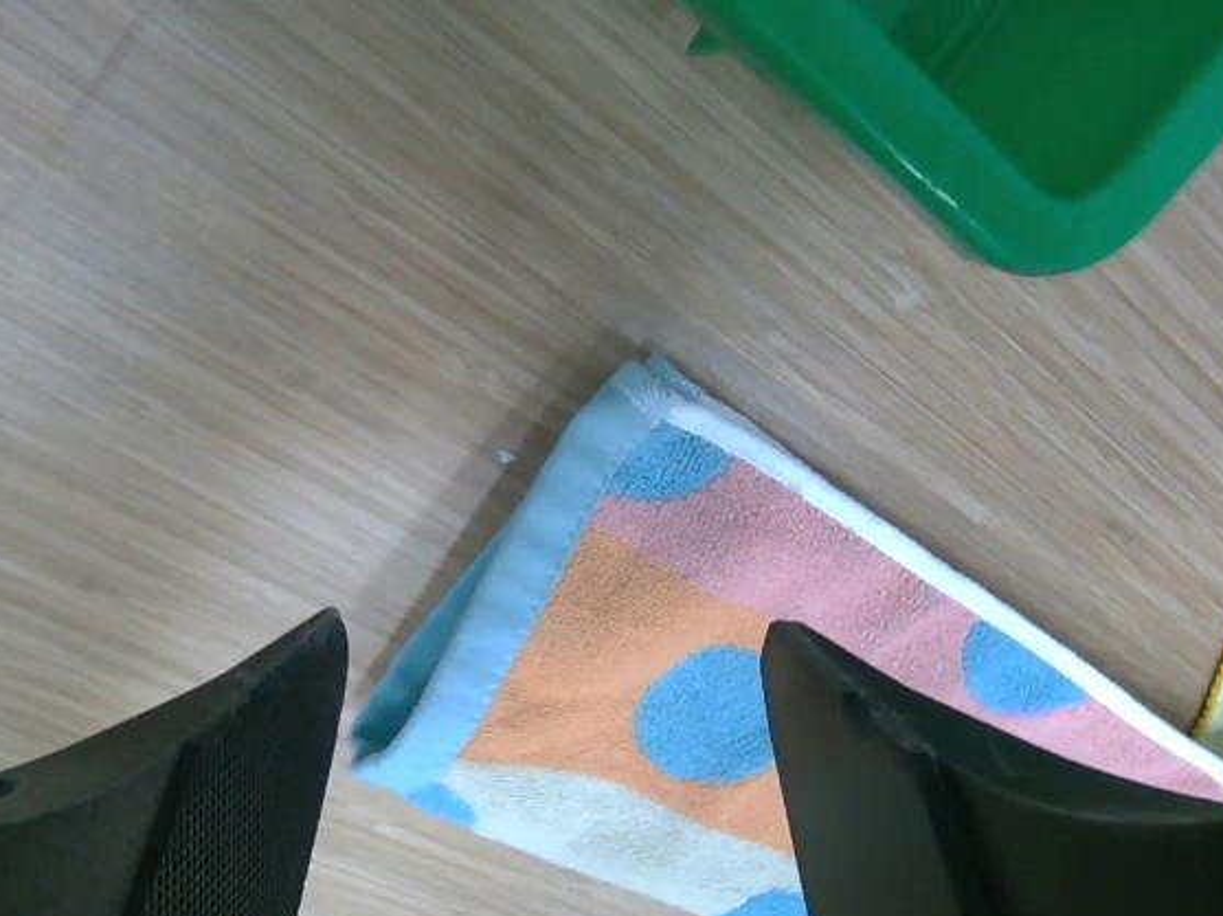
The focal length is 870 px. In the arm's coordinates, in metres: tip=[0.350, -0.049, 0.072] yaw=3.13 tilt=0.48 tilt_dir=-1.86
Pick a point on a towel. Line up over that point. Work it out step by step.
Towel: pixel (571, 708)
Spot straight below the gripper: (537, 545)
Error right in the picture ≈ 0.010 m
Error up in the picture ≈ -0.051 m
Picture right, in the arm's axes = (cos(yaw), sin(yaw)) = (cos(3.13), sin(3.13)) = (-1.000, 0.012)
Picture up, in the arm's axes = (-sin(yaw), cos(yaw)) = (-0.012, -1.000)
Move = error right * picture right + error up * picture up = 0.010 * (-1.000, 0.012) + (-0.051) * (-0.012, -1.000) = (-0.009, 0.051) m
Target = tip + move = (0.350, -0.049) + (-0.009, 0.051) = (0.341, 0.002) m
Distance to move = sqrt((-0.009)^2 + 0.051^2) = 0.052 m
Lined up before the move (within 0.02 m)? 0.052 >= 0.02, so no
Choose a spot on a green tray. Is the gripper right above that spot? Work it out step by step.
Green tray: pixel (1046, 121)
Spot straight below the gripper: (537, 545)
Error right in the picture ≈ 0.080 m
Error up in the picture ≈ 0.082 m
Picture right, in the arm's axes = (cos(yaw), sin(yaw)) = (cos(3.13), sin(3.13)) = (-1.000, 0.012)
Picture up, in the arm's axes = (-sin(yaw), cos(yaw)) = (-0.012, -1.000)
Move = error right * picture right + error up * picture up = 0.080 * (-1.000, 0.012) + 0.082 * (-0.012, -1.000) = (-0.081, -0.081) m
Target = tip + move = (0.350, -0.049) + (-0.081, -0.081) = (0.269, -0.130) m
Distance to move = sqrt((-0.081)^2 + (-0.081)^2) = 0.115 m
Lined up (within 0.02 m)? 0.115 >= 0.02, so no
